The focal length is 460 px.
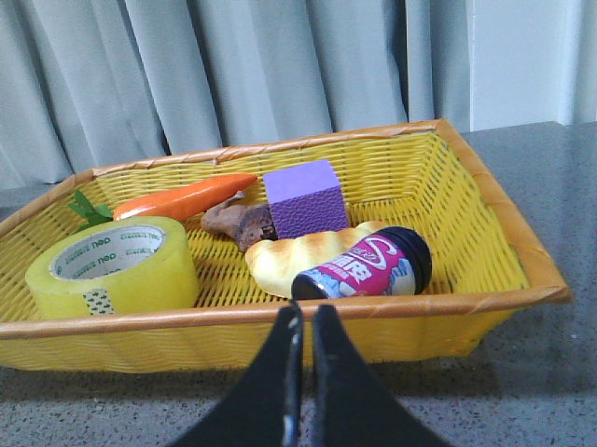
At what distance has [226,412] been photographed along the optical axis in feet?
0.232

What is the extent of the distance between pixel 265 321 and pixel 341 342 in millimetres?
131

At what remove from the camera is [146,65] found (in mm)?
607

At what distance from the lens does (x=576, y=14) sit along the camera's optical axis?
54.0cm

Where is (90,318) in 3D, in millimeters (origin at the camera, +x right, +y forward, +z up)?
(-106, 232, -53)

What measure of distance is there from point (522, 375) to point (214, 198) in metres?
0.307

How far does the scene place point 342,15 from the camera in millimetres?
604

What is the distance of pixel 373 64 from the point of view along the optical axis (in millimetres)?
618

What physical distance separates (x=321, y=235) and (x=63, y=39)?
478 millimetres

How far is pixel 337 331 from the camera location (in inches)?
3.77

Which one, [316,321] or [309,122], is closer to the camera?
[316,321]

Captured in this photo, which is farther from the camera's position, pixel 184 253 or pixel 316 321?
pixel 184 253

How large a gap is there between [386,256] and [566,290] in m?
0.103

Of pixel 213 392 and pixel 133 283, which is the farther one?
pixel 133 283

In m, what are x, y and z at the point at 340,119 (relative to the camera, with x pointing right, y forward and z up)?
(0.056, 0.669, 0.138)

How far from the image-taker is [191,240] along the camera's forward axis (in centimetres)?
44.8

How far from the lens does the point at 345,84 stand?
644mm

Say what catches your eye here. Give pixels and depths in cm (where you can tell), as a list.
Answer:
- yellow basket (522, 250): 22.3 cm
- pale yellow croissant-shaped toy (298, 257): 31.4 cm
- tape (113, 264)
- purple block (302, 196): 35.6 cm
- dark-capped bottle (366, 265): 26.9 cm
- orange toy carrot (182, 196): 44.8 cm
